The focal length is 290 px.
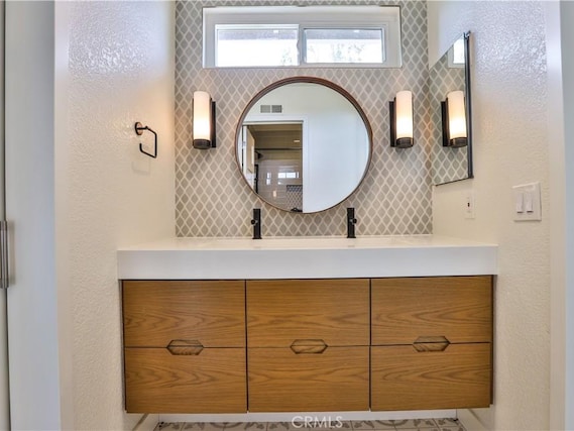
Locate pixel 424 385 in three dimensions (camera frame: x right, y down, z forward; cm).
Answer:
(52, 64, 106)

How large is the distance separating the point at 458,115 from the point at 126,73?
146 cm

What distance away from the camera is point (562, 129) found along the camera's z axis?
745 mm

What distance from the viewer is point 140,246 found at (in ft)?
3.90

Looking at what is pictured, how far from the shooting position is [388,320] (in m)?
1.05

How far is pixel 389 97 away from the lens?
1.63m

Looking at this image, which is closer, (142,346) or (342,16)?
(142,346)

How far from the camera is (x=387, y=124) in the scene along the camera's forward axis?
1.63 m

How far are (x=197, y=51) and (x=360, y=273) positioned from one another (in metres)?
1.55

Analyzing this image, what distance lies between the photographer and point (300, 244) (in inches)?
50.7

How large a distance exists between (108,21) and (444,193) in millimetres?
1653

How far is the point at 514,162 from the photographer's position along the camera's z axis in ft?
3.11

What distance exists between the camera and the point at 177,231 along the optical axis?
168 centimetres

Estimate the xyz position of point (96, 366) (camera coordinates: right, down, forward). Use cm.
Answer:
(-62, 50, 97)

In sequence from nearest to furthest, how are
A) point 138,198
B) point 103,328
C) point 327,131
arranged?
point 103,328, point 138,198, point 327,131

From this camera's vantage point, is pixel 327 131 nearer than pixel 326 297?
No

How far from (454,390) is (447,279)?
1.40 feet

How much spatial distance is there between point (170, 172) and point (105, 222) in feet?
2.17

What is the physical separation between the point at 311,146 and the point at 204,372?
3.90 ft

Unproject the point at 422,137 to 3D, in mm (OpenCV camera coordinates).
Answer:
(788, -451, 1619)

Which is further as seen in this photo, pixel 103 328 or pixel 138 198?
pixel 138 198

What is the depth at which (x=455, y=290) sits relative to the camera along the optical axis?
3.44ft

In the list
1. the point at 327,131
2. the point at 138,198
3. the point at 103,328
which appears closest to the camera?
the point at 103,328
